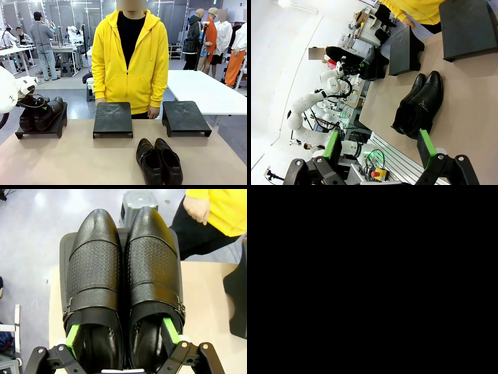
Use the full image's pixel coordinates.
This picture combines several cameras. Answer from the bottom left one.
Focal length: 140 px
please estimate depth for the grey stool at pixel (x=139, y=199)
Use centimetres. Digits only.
96.9
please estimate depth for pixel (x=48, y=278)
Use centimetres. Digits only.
131.1
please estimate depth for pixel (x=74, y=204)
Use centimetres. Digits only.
158.7
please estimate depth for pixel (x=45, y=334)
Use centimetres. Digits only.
115.5
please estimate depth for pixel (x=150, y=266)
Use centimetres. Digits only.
14.1
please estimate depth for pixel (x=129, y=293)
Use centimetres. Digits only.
13.9
